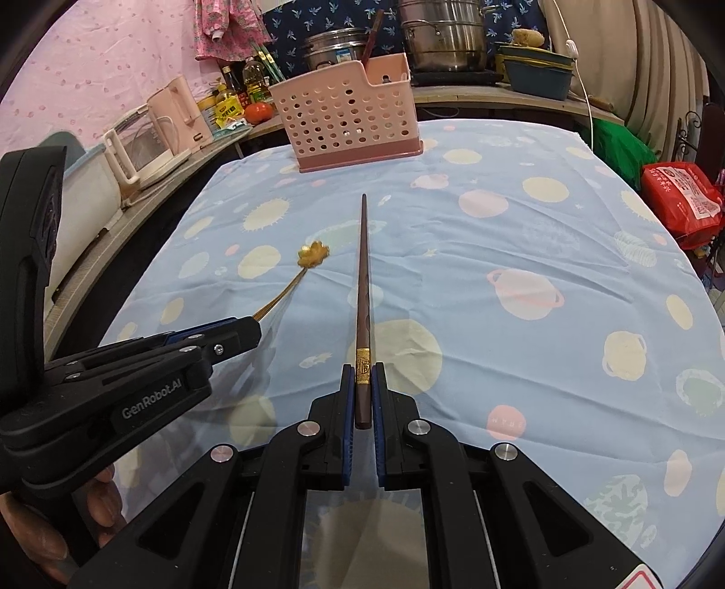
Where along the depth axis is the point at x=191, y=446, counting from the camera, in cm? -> 14.1 cm, roughly.
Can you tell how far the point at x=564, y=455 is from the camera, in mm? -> Somewhere near 95 mm.
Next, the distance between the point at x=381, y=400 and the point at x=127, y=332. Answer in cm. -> About 32.4 cm apart.
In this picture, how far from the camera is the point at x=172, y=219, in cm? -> I'd estimate 59.6 cm.
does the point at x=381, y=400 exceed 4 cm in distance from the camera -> yes
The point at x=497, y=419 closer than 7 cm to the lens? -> no
